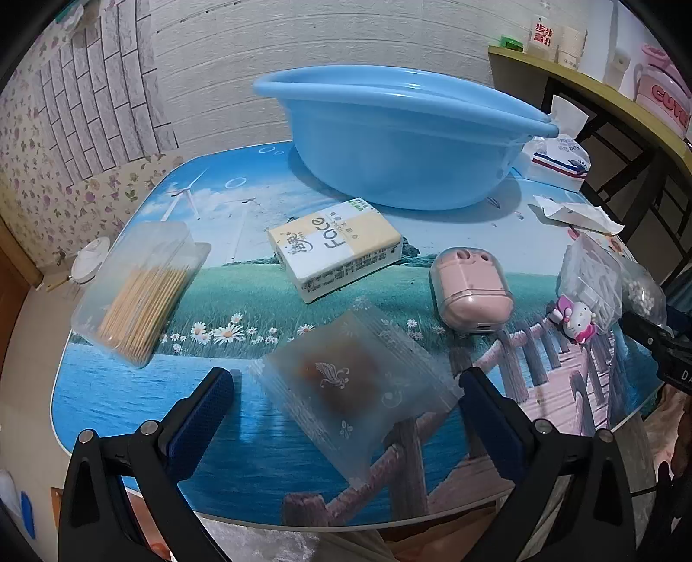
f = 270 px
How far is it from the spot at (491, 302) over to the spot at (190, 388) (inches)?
Roughly 5.9 in.
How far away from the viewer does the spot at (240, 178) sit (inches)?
Around 9.0 in.
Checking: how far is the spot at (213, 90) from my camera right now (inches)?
I'd estimate 19.1 in.
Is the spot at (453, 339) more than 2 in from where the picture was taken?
yes
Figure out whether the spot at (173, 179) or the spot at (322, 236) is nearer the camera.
That would be the spot at (322, 236).
